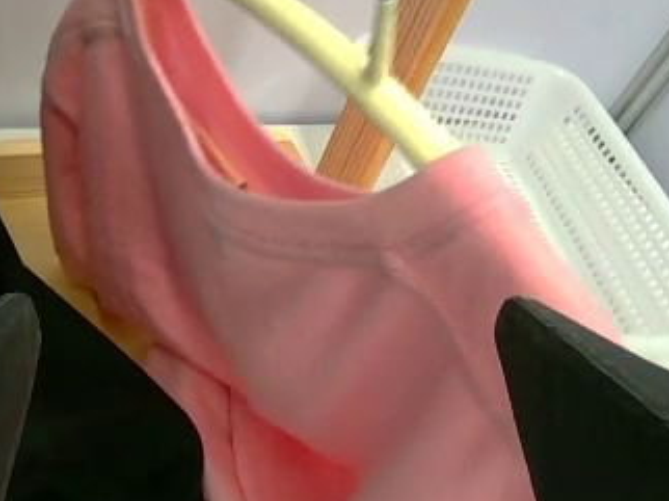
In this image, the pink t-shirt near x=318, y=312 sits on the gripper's right.
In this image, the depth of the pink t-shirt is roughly 249 mm.
